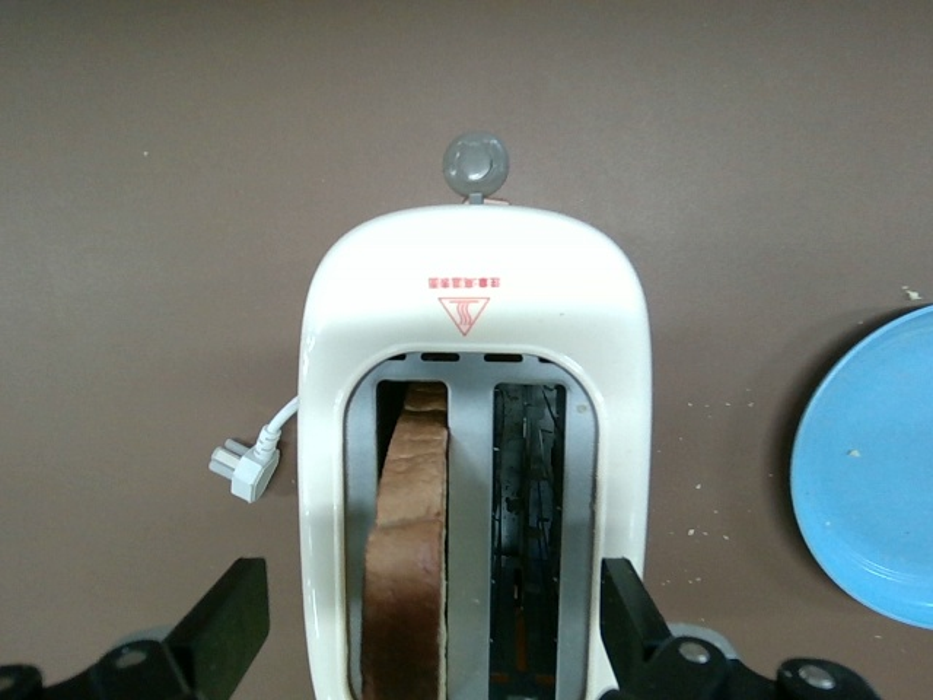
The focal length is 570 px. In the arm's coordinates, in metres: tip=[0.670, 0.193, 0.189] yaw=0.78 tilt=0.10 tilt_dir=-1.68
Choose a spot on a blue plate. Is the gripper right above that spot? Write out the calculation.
Blue plate: at (863, 445)
Where the gripper would land: (436, 570)
Gap right in the picture: about 0.233 m
Gap up in the picture: about -0.021 m, after correcting for the viewing angle (in raw pixels, the point is above the landing spot)
Picture right, in the arm's axes = (cos(yaw), sin(yaw)) = (cos(0.78), sin(0.78)) = (0.711, 0.703)
Picture up, in the arm's axes = (-sin(yaw), cos(yaw)) = (-0.703, 0.711)
Move = gap right * picture right + gap up * picture up = 0.233 * (0.711, 0.703) + (-0.021) * (-0.703, 0.711) = (0.180, 0.149) m
Target = tip + move = (0.670, 0.193) + (0.180, 0.149) = (0.850, 0.342) m
Distance to move = sqrt(0.180^2 + 0.149^2) = 0.234 m
Lined up (within 0.02 m)? 0.234 >= 0.02, so no
